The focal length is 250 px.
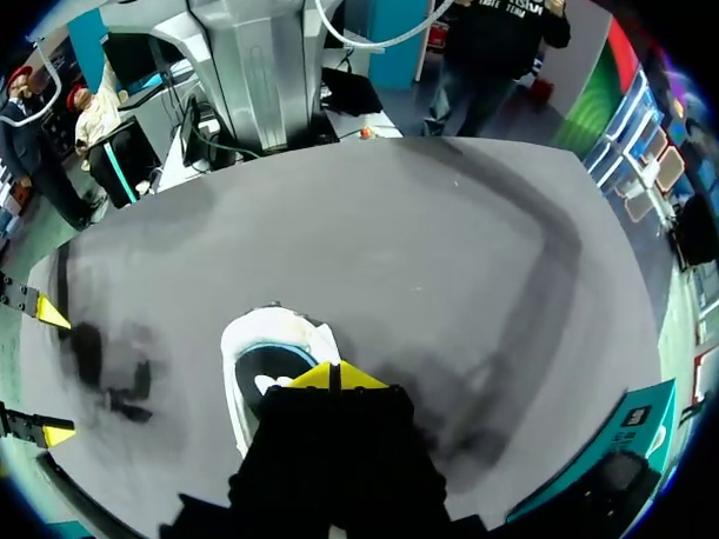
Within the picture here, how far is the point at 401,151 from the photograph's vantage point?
373 mm

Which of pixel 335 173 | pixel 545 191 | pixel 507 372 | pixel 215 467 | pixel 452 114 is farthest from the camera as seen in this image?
pixel 452 114

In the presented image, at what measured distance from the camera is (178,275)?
0.251m

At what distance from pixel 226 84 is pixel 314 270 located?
1.935 ft

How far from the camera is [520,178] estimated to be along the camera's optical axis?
0.386 meters

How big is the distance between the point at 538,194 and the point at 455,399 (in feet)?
1.313

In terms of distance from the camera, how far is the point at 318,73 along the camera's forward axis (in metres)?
0.549

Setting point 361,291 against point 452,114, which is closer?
point 361,291

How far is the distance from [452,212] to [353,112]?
0.691m

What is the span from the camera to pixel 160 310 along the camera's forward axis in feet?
0.754

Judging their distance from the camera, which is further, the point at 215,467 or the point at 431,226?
the point at 431,226

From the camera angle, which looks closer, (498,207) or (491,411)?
(491,411)

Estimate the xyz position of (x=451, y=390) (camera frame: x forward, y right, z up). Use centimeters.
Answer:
(22.5, 9.7, -12.4)

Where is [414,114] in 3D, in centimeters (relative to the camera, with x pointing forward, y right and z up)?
(178.1, 48.3, 130.6)

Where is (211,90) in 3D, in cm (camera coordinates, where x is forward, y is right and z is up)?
(45.5, -39.5, 49.4)

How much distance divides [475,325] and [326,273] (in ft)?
0.589

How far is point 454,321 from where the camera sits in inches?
10.15

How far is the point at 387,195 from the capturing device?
325 mm

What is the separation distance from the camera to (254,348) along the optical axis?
0.438 ft

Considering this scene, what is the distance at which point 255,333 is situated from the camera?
0.131 meters

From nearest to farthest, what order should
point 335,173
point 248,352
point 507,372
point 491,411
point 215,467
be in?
point 248,352 < point 215,467 < point 491,411 < point 507,372 < point 335,173

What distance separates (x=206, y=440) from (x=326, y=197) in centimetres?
32.9

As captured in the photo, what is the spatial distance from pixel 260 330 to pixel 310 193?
0.759 ft
